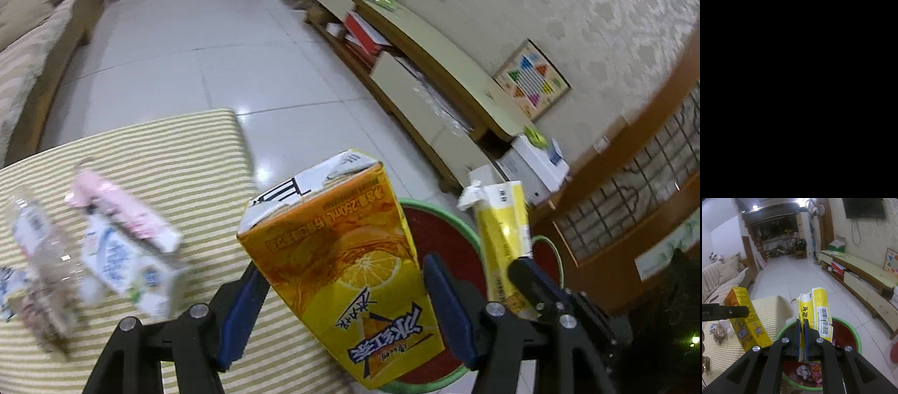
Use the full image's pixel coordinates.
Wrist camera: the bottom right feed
Need depth of the spot at pixel (811, 319) from the camera.
Options: 0.27 metres | 0.13 metres | 0.06 metres
0.13 metres
Does the camera see the spot at pixel (772, 250) at a greater distance than the flattened yellow wrapper at pixel (816, 312)?
Options: No | Yes
Yes
Range to the spot at pixel (803, 234)?
Options: 2.53 metres | 3.86 metres
2.53 metres
